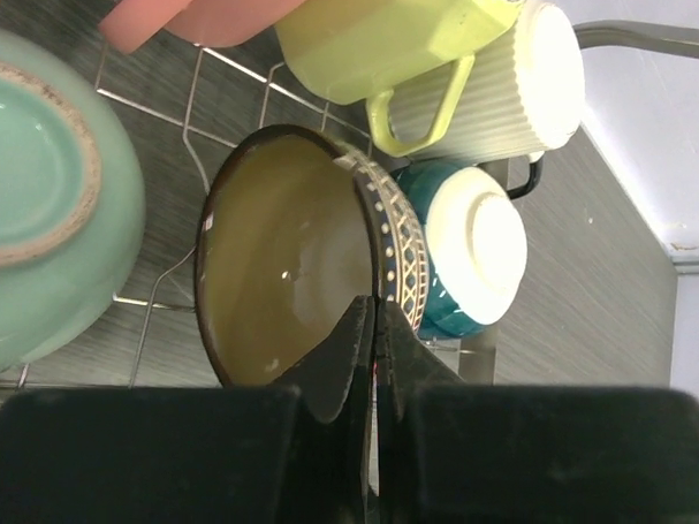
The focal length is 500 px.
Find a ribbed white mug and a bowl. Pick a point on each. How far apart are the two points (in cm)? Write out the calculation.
Ribbed white mug: at (522, 103), depth ≈ 25.9 cm
Bowl: at (20, 183), depth ≈ 12.6 cm
Difference in the image plane ≈ 17.7 cm
Depth difference = 25.9 − 12.6 = 13.3 cm
Total distance = √(difference in the image plane² + depth difference²) = √(17.7² + 13.3²) = 22.1 cm
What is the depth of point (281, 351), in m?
0.174
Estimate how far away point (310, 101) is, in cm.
33.1
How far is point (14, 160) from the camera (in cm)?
12.6
